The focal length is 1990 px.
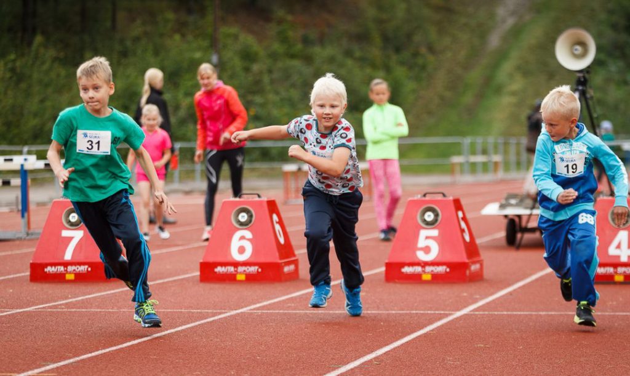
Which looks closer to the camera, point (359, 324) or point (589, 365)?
point (589, 365)

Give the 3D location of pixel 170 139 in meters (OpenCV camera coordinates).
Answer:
(-1.91, -0.64, 26.29)

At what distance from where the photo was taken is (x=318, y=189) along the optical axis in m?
14.2

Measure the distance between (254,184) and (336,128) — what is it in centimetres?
4575

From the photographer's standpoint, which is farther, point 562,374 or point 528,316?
point 528,316

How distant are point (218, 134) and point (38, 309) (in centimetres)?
902

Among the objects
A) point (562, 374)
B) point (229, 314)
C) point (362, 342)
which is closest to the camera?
point (562, 374)

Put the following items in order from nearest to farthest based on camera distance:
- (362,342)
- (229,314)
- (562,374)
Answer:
(562,374) → (362,342) → (229,314)

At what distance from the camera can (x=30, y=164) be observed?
27.0 metres

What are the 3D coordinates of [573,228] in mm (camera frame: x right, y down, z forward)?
(1759, 276, 13536)

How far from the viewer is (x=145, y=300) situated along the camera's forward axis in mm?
13490

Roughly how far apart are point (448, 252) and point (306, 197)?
467 cm

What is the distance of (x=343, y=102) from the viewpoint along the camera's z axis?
13.8 meters

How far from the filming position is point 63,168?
529 inches

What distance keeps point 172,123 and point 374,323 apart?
205ft

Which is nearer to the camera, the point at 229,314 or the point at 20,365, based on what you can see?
the point at 20,365

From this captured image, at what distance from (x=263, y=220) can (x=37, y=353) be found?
283 inches

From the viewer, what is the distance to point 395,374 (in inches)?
424

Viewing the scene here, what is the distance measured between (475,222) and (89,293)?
56.6ft

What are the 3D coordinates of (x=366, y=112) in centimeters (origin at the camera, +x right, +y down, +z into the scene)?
(69, -101, 2654)

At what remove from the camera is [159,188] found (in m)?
13.3

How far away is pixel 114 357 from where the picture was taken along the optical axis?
11.6 m

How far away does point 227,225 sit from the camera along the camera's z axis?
18896 mm
